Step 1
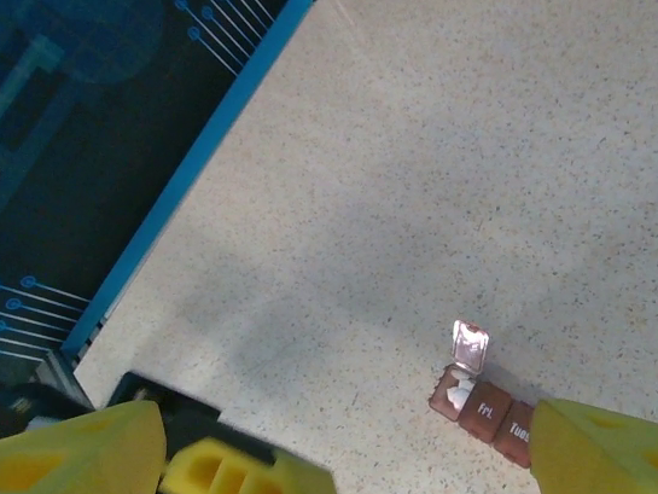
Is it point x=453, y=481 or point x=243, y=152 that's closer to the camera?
Point x=453, y=481.
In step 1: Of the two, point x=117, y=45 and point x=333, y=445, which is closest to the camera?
Point x=333, y=445.
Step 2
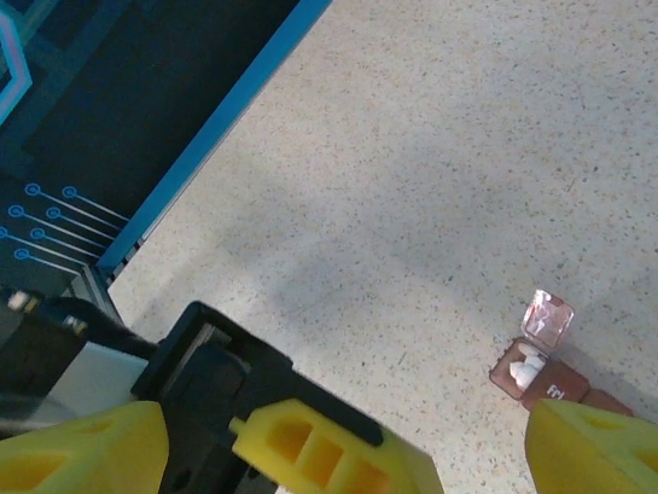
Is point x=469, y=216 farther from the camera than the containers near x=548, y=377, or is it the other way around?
Point x=469, y=216.
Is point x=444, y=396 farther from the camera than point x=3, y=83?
No.
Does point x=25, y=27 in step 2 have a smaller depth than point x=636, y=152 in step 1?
No.
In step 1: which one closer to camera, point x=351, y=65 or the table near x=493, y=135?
The table near x=493, y=135.
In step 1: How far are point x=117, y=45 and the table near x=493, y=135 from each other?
About 50.4 cm.
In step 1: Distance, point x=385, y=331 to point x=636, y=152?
About 26.0 cm.
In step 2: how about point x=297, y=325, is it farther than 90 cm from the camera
No.
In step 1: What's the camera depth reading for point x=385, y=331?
About 43.8 cm.
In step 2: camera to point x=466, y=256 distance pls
About 39.6 cm.
